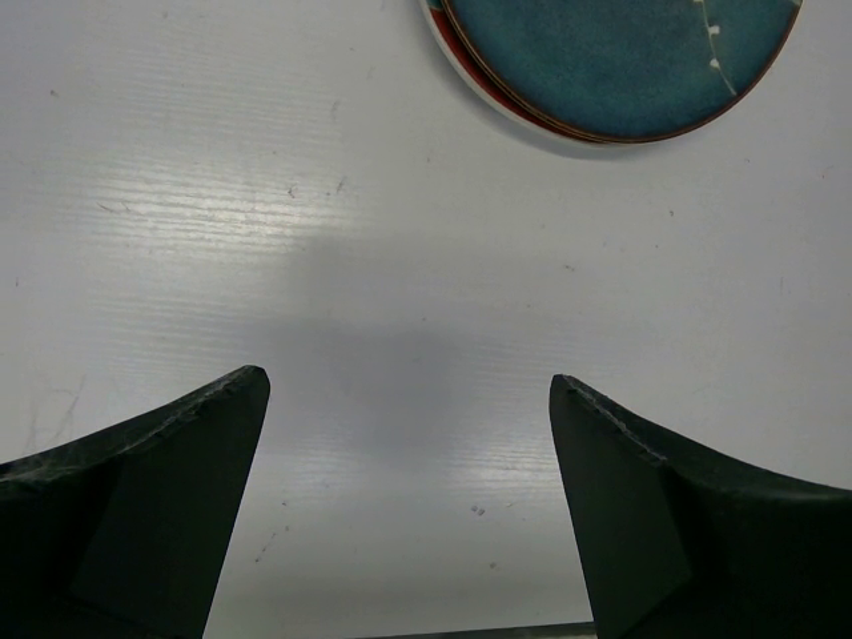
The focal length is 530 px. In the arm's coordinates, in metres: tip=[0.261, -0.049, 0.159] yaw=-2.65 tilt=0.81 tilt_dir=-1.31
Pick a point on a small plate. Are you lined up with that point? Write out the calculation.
Small plate: at (605, 69)
Spot straight below the gripper: (354, 329)
Error right in the picture: about 0.130 m
Error up in the picture: about 0.139 m
Picture right, in the arm's axes = (cos(yaw), sin(yaw)) = (cos(-2.65), sin(-2.65)) = (-0.882, -0.472)
Picture up, in the arm's axes = (-sin(yaw), cos(yaw)) = (0.472, -0.882)
Move = error right * picture right + error up * picture up = 0.130 * (-0.882, -0.472) + 0.139 * (0.472, -0.882) = (-0.049, -0.184) m
Goal = tip + move = (0.261, -0.049) + (-0.049, -0.184) = (0.212, -0.233) m
Distance to move = sqrt((-0.049)^2 + (-0.184)^2) = 0.190 m
Lined up (within 0.02 m)? 0.190 >= 0.02, so no
